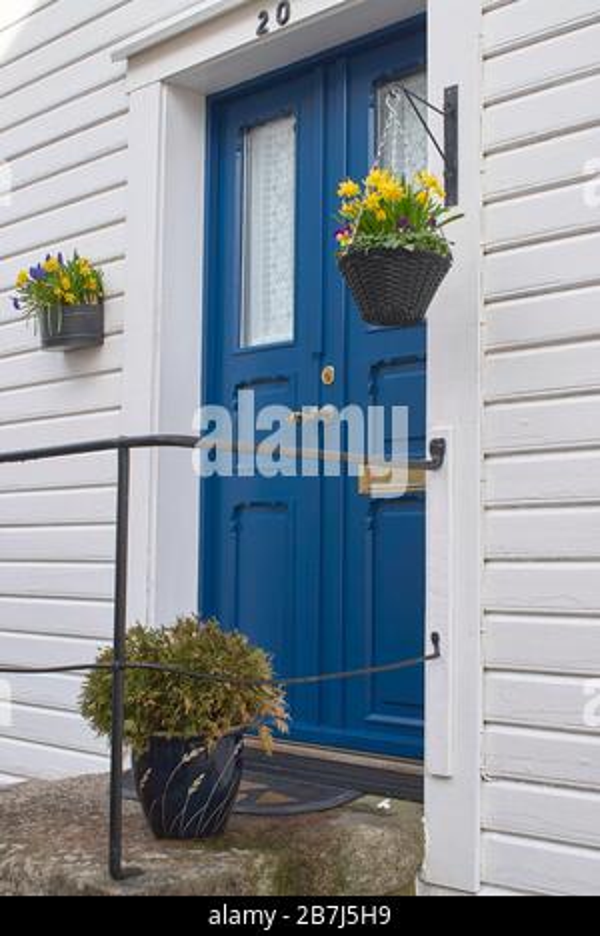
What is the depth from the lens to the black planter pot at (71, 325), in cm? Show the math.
Opposite edges: (39, 324), (104, 324)
Physical size across the line of sight ≈ 24.4 cm
Size in pixels = 104 - 39 = 65 px
Focal length ≈ 1130 px
Depth = focal length * physical size / size in pixels = 1130 * 24.4 / 65 = 424.2 cm
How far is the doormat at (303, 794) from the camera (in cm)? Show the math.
Opposite edges: (240, 785), (356, 798)
Physical size across the line of sight ≈ 32.6 cm
Size in pixels = sqrt((356 - 240)^2 + (798 - 785)^2) = 117 px
Depth = focal length * physical size / size in pixels = 1130 * 32.6 / 117 = 314.9 cm
